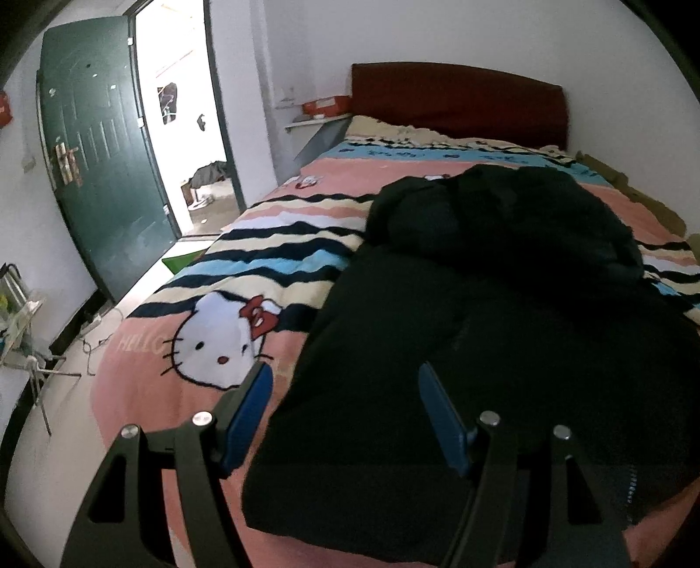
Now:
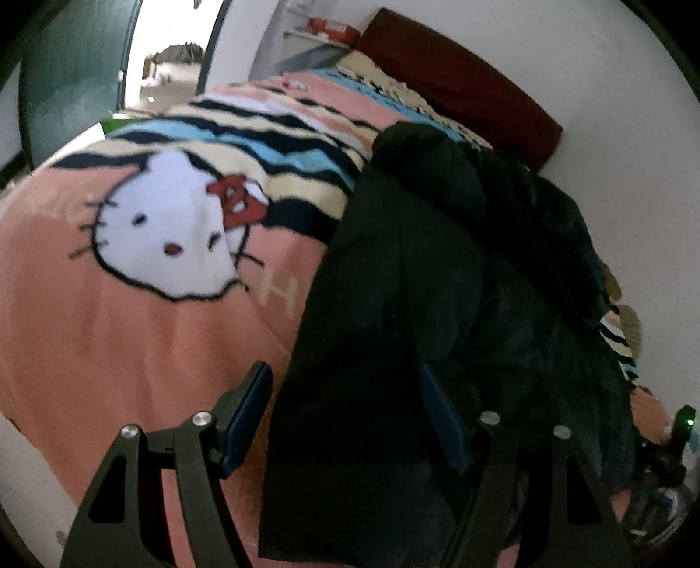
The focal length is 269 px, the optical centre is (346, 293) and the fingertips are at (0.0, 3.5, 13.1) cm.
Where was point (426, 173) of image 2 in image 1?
[393, 231]
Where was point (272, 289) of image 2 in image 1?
[278, 373]
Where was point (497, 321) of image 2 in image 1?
[451, 350]
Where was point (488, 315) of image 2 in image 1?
[441, 347]
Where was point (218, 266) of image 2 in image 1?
[247, 365]
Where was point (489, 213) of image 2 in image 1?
[464, 239]
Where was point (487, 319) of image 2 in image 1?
[439, 350]
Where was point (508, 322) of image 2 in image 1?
[462, 348]
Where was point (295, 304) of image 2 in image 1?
[291, 379]
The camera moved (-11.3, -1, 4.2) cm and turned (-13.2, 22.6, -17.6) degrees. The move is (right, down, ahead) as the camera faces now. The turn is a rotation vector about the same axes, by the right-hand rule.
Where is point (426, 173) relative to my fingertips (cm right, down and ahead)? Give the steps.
Match in image 1: (393, 231)
Lens distortion: large, but it mostly cancels out here
With the camera's turn undone = (393, 231) rotated by (13.2, -22.6, 17.6) degrees = (314, 164)
Shift in x = 314 - 426 = -112 px
Pixels from centre = 314 - 346 = -32 px
Depth = (focal length * move right - pixels from centre * move ahead) / shift = (269 * (-11.3) - (-32) * 4.2) / (-112) = (-3039.7 - (-134.4)) / (-112) = -2905.3 / (-112) = 25.9 cm
Right of the camera ≈ 8.6 cm
Down from the camera ≈ -12.9 cm
From the fingertips = (right, down, depth) - fingertips = (8.6, -12.9, 25.9) - (0.0, 3.5, 13.1) = (8.6, -16.4, 12.8) cm
Would closing now pinch that exact spot? no
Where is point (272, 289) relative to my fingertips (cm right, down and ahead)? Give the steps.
Match in image 1: (278, 373)
Lens distortion: small
With the camera's turn undone = (278, 373) rotated by (13.2, -22.6, 17.6) degrees = (134, 272)
Shift in x = 134 - 272 = -138 px
Pixels from centre = 134 - 346 = -212 px
Depth = (focal length * move right - pixels from centre * move ahead) / shift = (269 * (-11.3) - (-212) * 4.2) / (-138) = (-3039.7 - (-890.4)) / (-138) = -2149.3 / (-138) = 15.6 cm
Right of the camera = (x - centre x) * depth / focal length = (272 - 346) * 15.6 / 269 = -4.3 cm
Down from the camera = (y - centre y) * depth / focal length = (289 - 293) * 15.6 / 269 = -0.2 cm
From the fingertips = (right, down, depth) - fingertips = (-4.3, -0.2, 15.6) - (0.0, 3.5, 13.1) = (-4.3, -3.7, 2.5) cm
Would closing now pinch that exact spot? no
